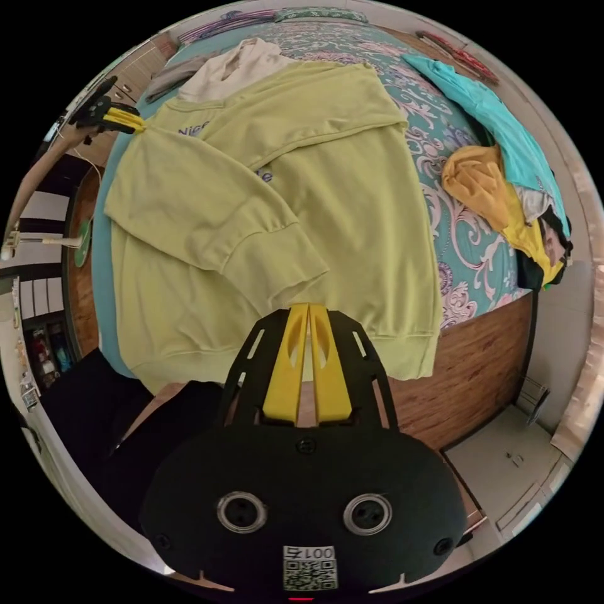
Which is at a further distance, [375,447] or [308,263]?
[308,263]

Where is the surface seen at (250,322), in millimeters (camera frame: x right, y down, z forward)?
(-59, 18, 194)

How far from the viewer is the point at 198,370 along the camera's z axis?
20.2 centimetres

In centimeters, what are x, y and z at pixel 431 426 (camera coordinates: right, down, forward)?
(94.0, 86.7, 89.0)

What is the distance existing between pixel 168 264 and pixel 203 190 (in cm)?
10.1

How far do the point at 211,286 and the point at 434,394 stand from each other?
1287 millimetres

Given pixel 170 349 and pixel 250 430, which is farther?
pixel 170 349

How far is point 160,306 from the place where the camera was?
17.8 centimetres

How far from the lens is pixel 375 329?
0.194 m

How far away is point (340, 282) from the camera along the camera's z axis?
0.191m

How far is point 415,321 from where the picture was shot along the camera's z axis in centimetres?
19.2

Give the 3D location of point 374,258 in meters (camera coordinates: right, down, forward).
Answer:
(0.081, -0.055, 0.185)

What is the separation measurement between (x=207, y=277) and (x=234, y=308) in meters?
0.048

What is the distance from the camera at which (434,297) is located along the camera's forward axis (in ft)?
0.604

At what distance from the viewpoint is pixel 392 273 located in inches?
7.34

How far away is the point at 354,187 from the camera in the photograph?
0.177 metres

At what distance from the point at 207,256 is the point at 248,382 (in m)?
0.161

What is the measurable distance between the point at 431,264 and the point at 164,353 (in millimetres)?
354

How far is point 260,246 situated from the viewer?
17.8 cm

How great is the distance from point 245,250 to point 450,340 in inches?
44.34
